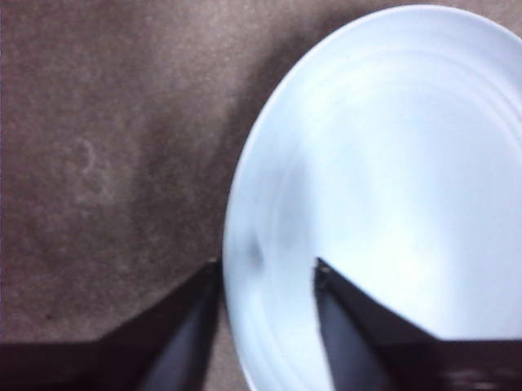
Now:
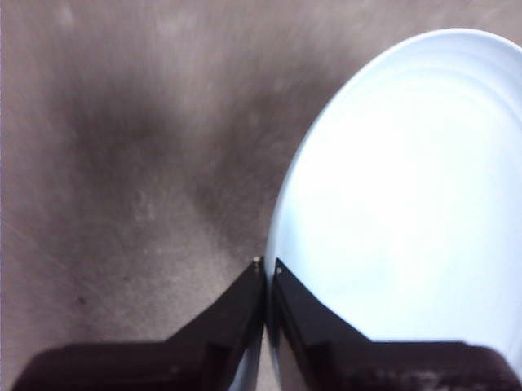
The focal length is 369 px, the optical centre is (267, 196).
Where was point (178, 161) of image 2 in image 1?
[165, 89]
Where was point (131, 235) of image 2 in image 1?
[65, 231]
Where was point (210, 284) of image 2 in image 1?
hidden
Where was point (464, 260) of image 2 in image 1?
out of view
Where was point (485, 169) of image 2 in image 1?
out of view
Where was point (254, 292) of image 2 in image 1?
on the gripper
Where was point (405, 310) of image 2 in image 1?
out of view
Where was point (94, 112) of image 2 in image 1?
out of view
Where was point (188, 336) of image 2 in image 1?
on the gripper
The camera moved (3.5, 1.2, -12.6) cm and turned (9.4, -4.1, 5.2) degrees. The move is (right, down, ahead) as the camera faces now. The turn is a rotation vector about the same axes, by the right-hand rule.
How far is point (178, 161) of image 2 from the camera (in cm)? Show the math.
Same point in image 1: (165, 89)
Lens distortion: small
With the camera's turn undone = (165, 89) rotated by (-9.4, 4.1, -5.2) degrees = (189, 161)
Disparity in x = 189 − 178 = 11 px
Pixels from centre = 189 − 267 = -78 px
Depth = (focal length × move right − pixels from centre × move ahead) / disparity = (369 × 3.5 − (-78) × (-12.6)) / 11 = (1291.5 − 982.8) / 11 = 308.7 / 11 = 28.1 cm
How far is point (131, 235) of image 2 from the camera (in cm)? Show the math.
Same point in image 1: (65, 231)
Lens distortion: small
With the camera's turn undone = (65, 231) rotated by (-9.4, 4.1, -5.2) degrees = (99, 308)
Disparity in y = 308 − 235 = 73 px
Pixels from centre = 308 − 196 = 112 px
Depth = (focal length × move down − pixels from centre × move ahead) / disparity = (369 × 1.2 − 112 × (-12.6)) / 73 = (442.8 − (-1411.2)) / 73 = 1854 / 73 = 25.4 cm
